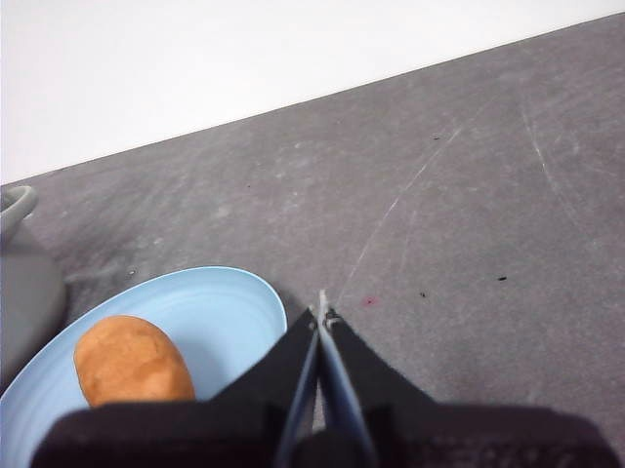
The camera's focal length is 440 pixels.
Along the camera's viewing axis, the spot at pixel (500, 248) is 31.6 centimetres out.
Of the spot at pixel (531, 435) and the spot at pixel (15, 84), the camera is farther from the spot at pixel (15, 84).
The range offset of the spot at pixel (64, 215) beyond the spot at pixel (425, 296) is 32.0 centimetres.
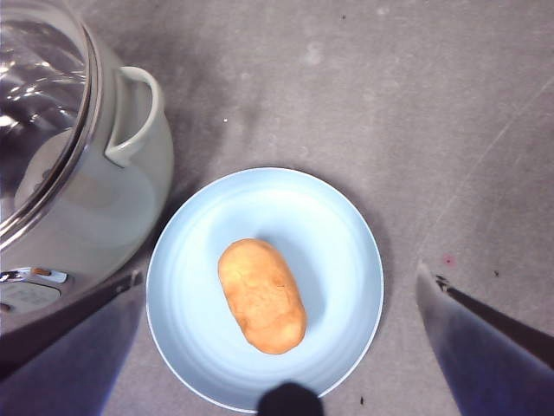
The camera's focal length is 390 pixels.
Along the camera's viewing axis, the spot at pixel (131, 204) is 31.4 centimetres out.
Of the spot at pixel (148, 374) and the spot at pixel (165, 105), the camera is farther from the spot at pixel (165, 105).
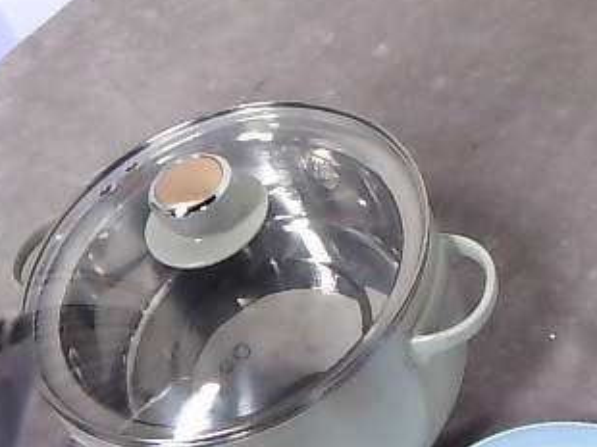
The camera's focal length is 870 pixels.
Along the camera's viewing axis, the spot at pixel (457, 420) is 53.5 centimetres out.
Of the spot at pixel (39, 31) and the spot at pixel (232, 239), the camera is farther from the spot at pixel (39, 31).
